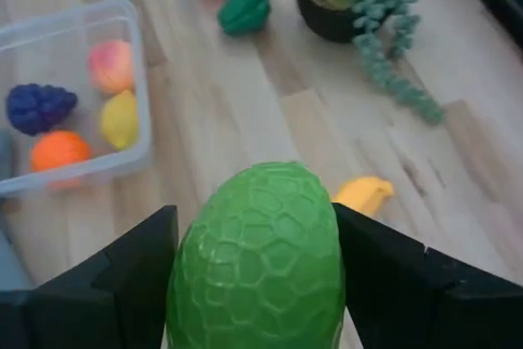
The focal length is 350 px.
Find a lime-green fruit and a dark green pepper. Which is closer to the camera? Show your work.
Lime-green fruit: pixel (256, 291), depth ≈ 7.1 cm
Dark green pepper: pixel (244, 11), depth ≈ 33.7 cm
Compare the depths: 7.1 < 33.7
Closer to the camera: lime-green fruit
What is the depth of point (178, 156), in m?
0.327
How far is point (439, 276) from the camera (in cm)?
6.1
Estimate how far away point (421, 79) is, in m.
0.321
